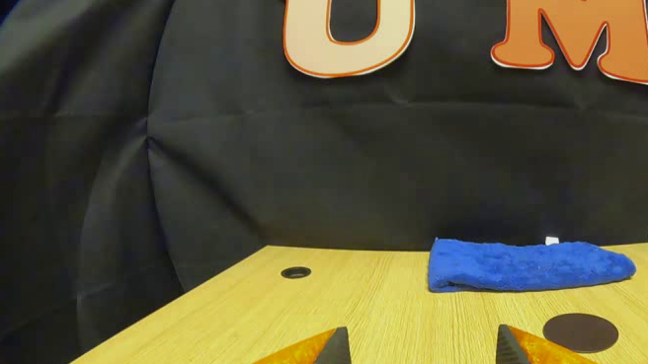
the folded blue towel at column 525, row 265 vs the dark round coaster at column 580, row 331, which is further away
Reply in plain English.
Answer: Between the dark round coaster at column 580, row 331 and the folded blue towel at column 525, row 265, the one that lies farther from the camera is the folded blue towel.
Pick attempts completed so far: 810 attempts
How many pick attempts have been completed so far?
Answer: 810 attempts
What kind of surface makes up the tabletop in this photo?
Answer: Light wood-grain tabletop
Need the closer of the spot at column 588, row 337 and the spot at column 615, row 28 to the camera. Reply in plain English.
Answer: Comparing the spot at column 588, row 337 and the spot at column 615, row 28, the smaller distance from the camera belongs to the spot at column 588, row 337.
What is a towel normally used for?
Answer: Drying or wiping things
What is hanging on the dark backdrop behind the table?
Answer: Large cut-out letters are hanging on the dark backdrop.
